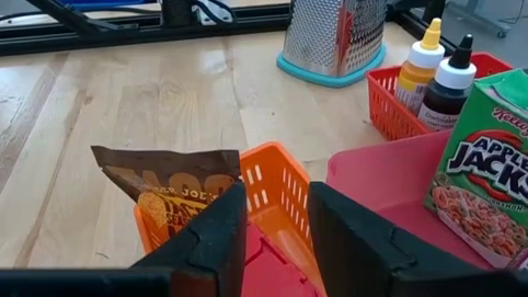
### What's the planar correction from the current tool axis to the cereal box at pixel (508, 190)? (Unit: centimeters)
15.9 centimeters right, 5.5 centimeters down

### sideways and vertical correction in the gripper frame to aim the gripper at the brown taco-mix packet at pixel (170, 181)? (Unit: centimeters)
4.7 centimeters left, 3.0 centimeters down

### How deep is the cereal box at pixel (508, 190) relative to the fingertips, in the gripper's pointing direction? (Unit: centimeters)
10.2 centimeters

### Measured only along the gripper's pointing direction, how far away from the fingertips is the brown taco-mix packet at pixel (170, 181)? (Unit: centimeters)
6.7 centimeters

